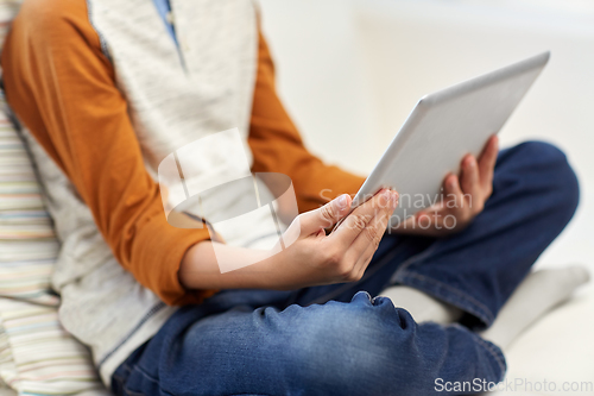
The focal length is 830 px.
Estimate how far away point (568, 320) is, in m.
1.06
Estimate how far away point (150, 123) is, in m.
0.96
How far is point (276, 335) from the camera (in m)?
0.82
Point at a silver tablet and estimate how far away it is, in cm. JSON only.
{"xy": [448, 136], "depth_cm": 83.4}
